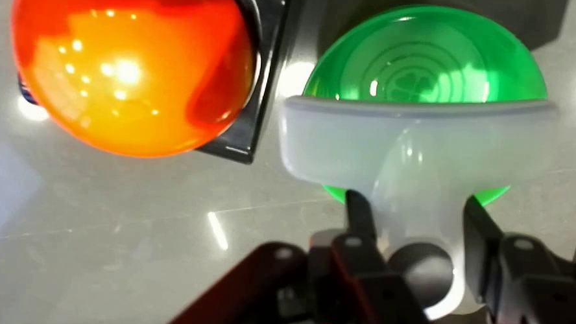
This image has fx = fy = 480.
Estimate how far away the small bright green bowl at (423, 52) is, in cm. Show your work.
True size ≈ 9.7 cm
Edge pixels: (324, 54), (530, 54)
Size in pixels = 530 - 324 = 206 px
Distance from the camera = focal length × true size / size in pixels = 480 × 9.7 / 206 = 22.6 cm
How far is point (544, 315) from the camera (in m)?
0.093
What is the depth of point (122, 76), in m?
0.165
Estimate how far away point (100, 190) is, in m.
0.347
